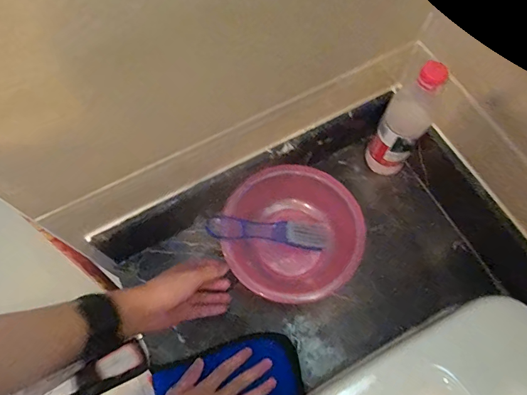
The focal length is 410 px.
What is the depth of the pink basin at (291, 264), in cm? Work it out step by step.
Opposite edges: (220, 241), (365, 240)
True size ≈ 21.2 cm
Apparent size = sqrt((365 - 220)^2 + (241 - 240)^2) = 145 px
Distance = focal length * true size / apparent size = 410 * 21.2 / 145 = 59.9 cm
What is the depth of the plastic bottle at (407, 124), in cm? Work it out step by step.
Opposite edges: (436, 61), (379, 174)
True size ≈ 18.2 cm
Apparent size = sqrt((436 - 379)^2 + (174 - 61)^2) = 127 px
Distance = focal length * true size / apparent size = 410 * 18.2 / 127 = 58.8 cm
